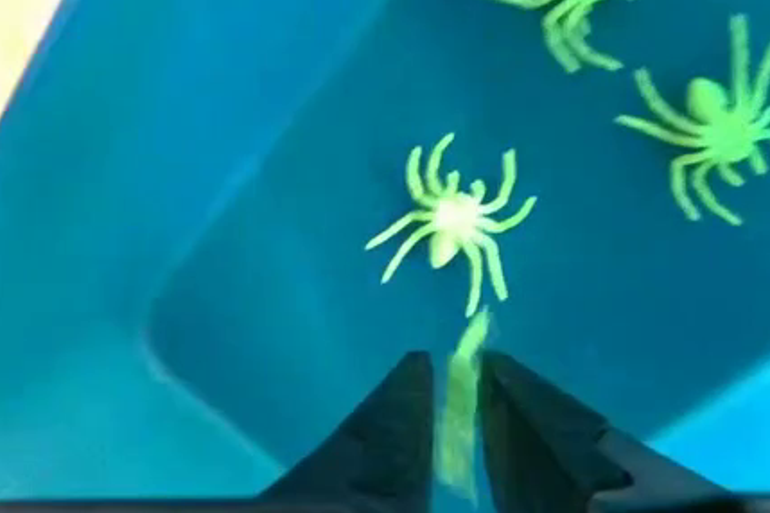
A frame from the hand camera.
Taking the top-left corner as the origin, which would have the maximum y pixel coordinate, the yellow-green spider @ <458, 225> or the green spider @ <729, 124>?
A: the green spider
B: the yellow-green spider
B

In image terms, which way, right or left, should the gripper shift to go from the yellow-green spider @ <458, 225> over to the green spider @ <729, 124>?
A: right
B: left
A

For a viewer looking at a mirror reflection of this photo, which item sits on the right-hand side, the yellow-green spider @ <458, 225> or the green spider @ <729, 124>?
A: the green spider
B: the yellow-green spider
B

